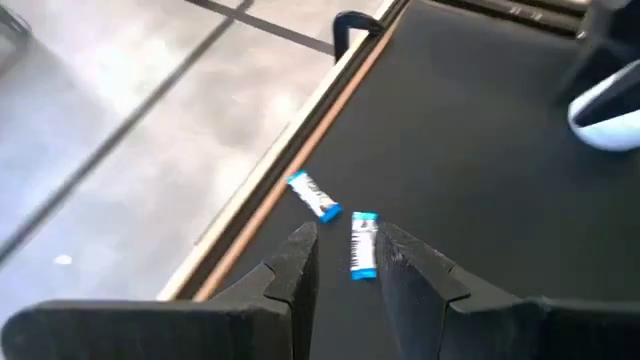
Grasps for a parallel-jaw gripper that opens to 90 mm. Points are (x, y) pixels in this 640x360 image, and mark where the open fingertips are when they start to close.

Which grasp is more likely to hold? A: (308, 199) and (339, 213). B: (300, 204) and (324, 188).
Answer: B

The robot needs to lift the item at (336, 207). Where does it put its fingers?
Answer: [[299, 207], [324, 184]]

